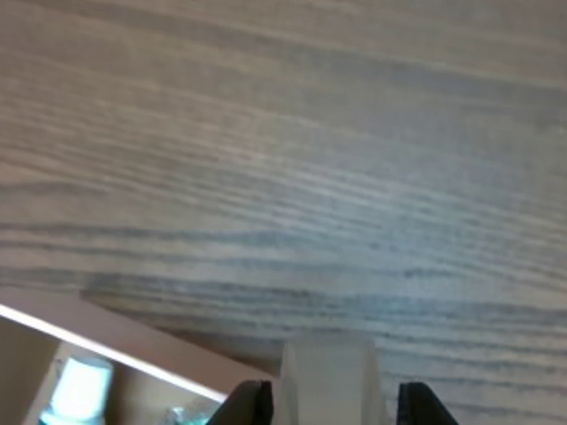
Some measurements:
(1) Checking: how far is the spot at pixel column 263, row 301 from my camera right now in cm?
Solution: 26.0 centimeters
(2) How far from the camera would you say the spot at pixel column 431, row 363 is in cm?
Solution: 25.2 centimeters
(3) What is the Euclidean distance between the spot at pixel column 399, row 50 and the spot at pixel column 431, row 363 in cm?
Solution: 15.0 centimeters
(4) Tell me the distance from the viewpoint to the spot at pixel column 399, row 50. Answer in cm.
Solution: 28.1 centimeters
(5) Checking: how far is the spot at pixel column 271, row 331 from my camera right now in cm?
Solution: 25.8 centimeters
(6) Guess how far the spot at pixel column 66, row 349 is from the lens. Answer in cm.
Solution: 25.8 centimeters
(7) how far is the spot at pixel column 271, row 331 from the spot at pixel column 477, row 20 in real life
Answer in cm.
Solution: 18.3 centimeters
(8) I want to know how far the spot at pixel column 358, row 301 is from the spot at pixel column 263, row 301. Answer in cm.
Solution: 4.2 centimeters
